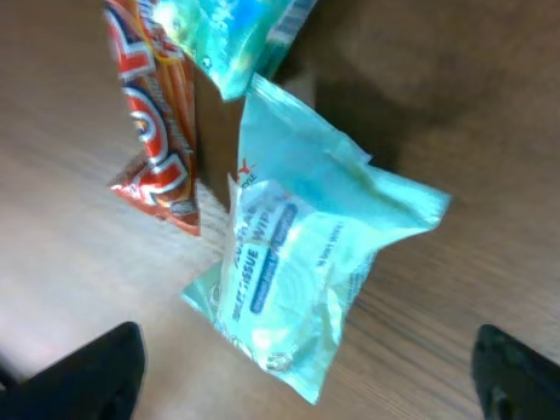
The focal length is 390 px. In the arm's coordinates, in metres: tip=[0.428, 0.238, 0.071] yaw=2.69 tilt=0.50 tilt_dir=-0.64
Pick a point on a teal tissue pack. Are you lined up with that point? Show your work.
Teal tissue pack: pixel (324, 208)
Where the gripper would land: (369, 265)
Gap right in the image ≈ -0.012 m
Gap up in the image ≈ 0.022 m
Image right, in the arm's axes = (cos(yaw), sin(yaw)) = (cos(2.69), sin(2.69)) = (-0.900, 0.436)
Image up, in the arm's axes = (-sin(yaw), cos(yaw)) = (-0.436, -0.900)
Move = gap right × image right + gap up × image up = -0.012 × (-0.900, 0.436) + 0.022 × (-0.436, -0.900) = (0.001, -0.025) m
New position = tip + move = (0.428, 0.238) + (0.001, -0.025) = (0.429, 0.213) m
Distance to move = √(0.001² + (-0.025)²) = 0.025 m
Lined up (within 0.02 m)? 0.025 ≥ 0.02, so no
